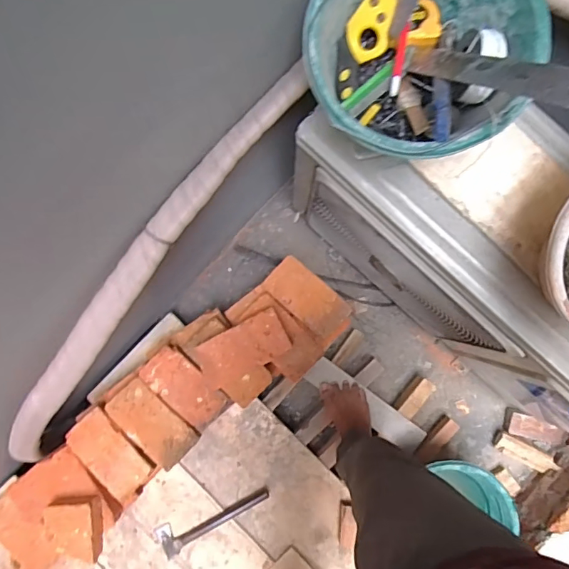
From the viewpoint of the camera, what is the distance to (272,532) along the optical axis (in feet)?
3.74

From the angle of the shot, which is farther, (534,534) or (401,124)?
(534,534)

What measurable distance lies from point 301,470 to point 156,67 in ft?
3.15

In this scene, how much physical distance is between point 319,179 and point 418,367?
660 millimetres

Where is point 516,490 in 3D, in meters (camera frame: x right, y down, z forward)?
(0.577, 0.513, 1.178)

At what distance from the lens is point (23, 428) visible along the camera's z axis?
78.8 cm

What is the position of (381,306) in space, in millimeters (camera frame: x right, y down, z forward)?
(257, 59, 1250)

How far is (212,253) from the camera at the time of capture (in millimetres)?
1260

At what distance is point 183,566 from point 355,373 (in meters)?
0.62

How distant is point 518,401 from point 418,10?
900mm

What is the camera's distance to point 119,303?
715mm

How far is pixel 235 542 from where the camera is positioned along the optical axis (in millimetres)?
1129

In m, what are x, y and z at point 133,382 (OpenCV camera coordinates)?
(-0.327, 0.212, 1.027)

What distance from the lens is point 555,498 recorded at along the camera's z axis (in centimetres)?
108.7

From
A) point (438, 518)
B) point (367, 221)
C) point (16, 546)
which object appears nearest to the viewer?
point (438, 518)

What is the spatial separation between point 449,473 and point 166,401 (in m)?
0.62

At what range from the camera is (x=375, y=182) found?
72.5 centimetres

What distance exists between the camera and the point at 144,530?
1135 mm

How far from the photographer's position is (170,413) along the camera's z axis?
102.4 centimetres

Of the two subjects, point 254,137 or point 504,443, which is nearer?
point 254,137

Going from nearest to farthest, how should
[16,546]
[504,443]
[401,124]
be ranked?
[401,124] < [16,546] < [504,443]

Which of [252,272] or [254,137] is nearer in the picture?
[254,137]

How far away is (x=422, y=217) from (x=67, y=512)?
880mm
